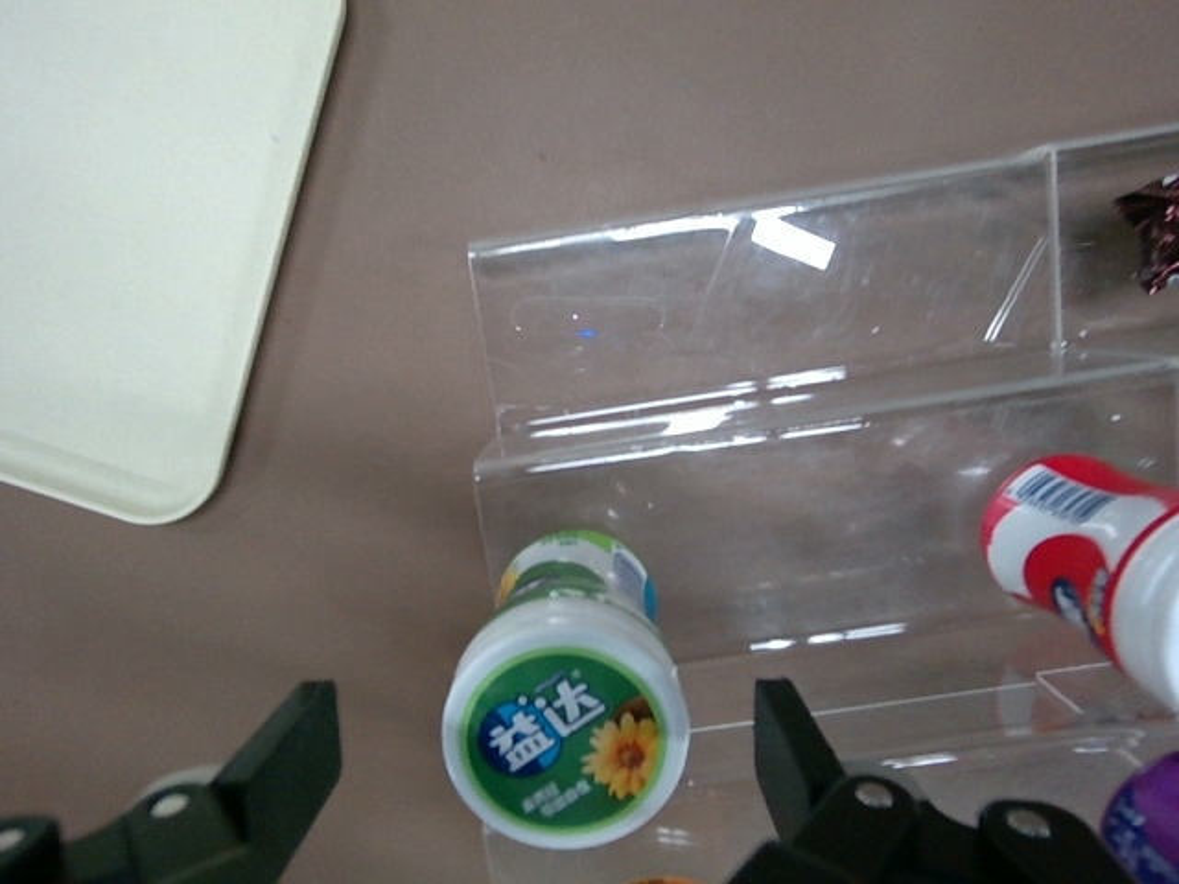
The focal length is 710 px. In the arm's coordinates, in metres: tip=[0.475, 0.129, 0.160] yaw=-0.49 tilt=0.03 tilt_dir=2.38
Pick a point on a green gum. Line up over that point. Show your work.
Green gum: pixel (562, 732)
Spot straight below the gripper: (553, 686)
Offset right in the picture ≈ 0.002 m
Offset up in the picture ≈ -0.010 m
Picture right, in the arm's axes = (cos(yaw), sin(yaw)) = (cos(-0.49), sin(-0.49)) = (0.882, -0.471)
Picture up, in the arm's axes = (-sin(yaw), cos(yaw)) = (0.471, 0.882)
Move = offset right · picture right + offset up · picture up = 0.002 · (0.882, -0.471) + (-0.010) · (0.471, 0.882) = (-0.003, -0.010) m
New position = tip + move = (0.475, 0.129) + (-0.003, -0.010) = (0.472, 0.119) m
Distance to move = √((-0.003)² + (-0.010)²) = 0.010 m
Lined up already (within 0.02 m)? 0.010 < 0.02, so yes
